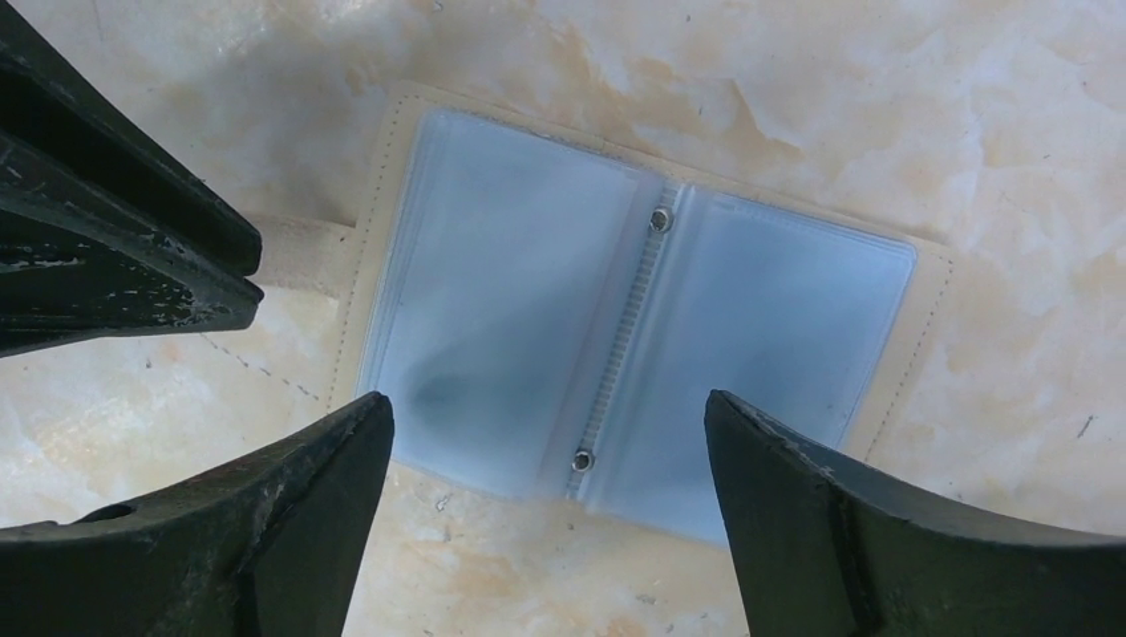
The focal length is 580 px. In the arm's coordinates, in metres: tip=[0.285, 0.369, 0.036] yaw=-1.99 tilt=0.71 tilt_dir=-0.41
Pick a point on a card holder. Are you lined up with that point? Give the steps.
Card holder: pixel (599, 291)
Spot straight below the gripper: (549, 383)
Offset right in the image ≈ 0.013 m
Offset up in the image ≈ 0.027 m
Image right, in the arm's axes = (cos(yaw), sin(yaw)) = (cos(-1.99), sin(-1.99)) = (-0.407, -0.913)
Image up, in the arm's axes = (-sin(yaw), cos(yaw)) = (0.913, -0.407)
Move = offset right · image right + offset up · image up = 0.013 · (-0.407, -0.913) + 0.027 · (0.913, -0.407) = (0.019, -0.023) m
Goal = tip + move = (0.285, 0.369) + (0.019, -0.023) = (0.304, 0.346) m
Length of the move = √(0.019² + (-0.023)²) = 0.030 m
Lined up (within 0.02 m)? 0.030 ≥ 0.02, so no
